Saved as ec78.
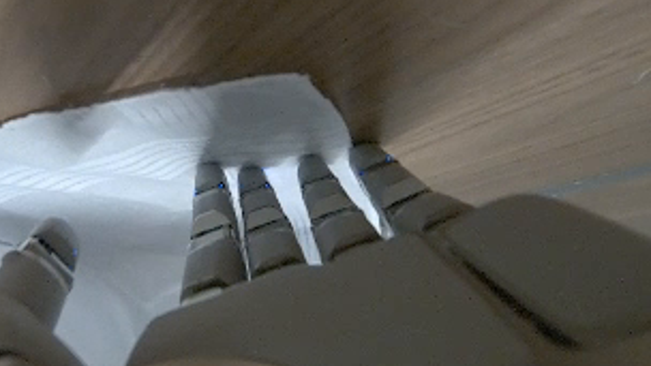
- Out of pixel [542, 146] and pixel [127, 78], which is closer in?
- Should be pixel [127, 78].
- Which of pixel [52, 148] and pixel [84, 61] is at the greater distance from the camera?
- Pixel [52, 148], by depth.
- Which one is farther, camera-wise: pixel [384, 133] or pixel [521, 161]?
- That's pixel [521, 161].
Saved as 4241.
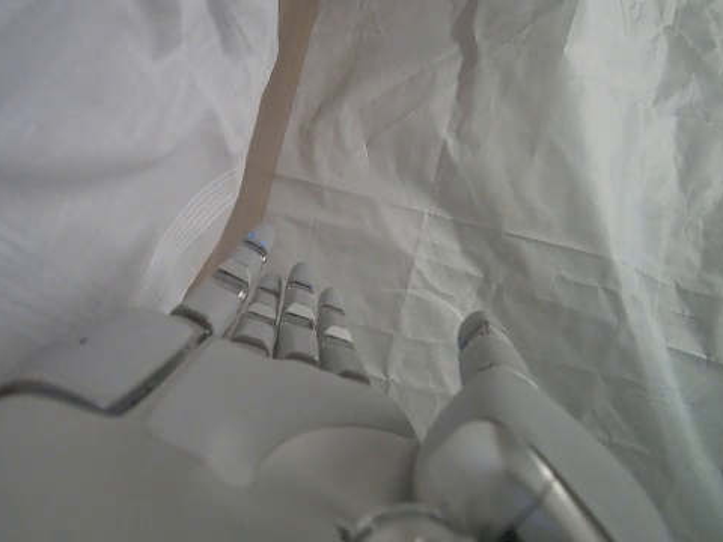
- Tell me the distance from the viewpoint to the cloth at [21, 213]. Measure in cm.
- Maybe 10.7 cm.
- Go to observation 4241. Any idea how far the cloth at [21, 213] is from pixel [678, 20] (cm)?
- Just about 84.9 cm.
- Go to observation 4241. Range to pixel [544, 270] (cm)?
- Depth: 52.3 cm.
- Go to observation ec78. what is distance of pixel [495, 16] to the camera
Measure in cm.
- Its depth is about 13.4 cm.
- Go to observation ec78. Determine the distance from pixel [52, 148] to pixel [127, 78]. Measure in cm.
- They're about 4.3 cm apart.
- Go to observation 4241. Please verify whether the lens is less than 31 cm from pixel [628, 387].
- No
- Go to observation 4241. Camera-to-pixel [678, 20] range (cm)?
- It's roughly 59.1 cm from the lens.
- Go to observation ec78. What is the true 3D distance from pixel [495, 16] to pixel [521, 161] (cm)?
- Roughly 12.2 cm.
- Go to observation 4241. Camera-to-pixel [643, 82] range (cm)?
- About 57.6 cm.
